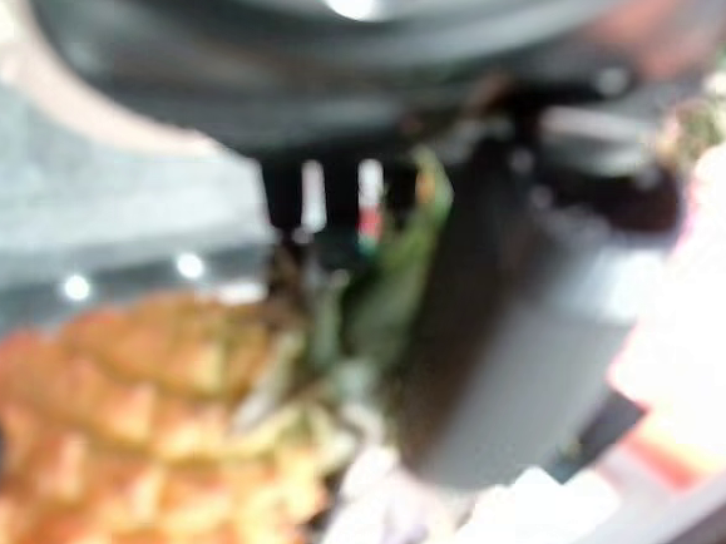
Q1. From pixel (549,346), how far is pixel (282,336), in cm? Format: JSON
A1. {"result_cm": 7.2}

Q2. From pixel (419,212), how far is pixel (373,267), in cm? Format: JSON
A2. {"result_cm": 2.0}

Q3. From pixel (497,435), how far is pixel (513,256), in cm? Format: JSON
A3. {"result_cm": 3.9}

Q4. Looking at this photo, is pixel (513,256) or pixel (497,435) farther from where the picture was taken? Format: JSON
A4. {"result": "pixel (497,435)"}

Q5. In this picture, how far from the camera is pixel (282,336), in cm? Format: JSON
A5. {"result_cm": 10.5}

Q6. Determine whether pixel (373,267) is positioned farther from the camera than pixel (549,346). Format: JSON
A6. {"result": true}

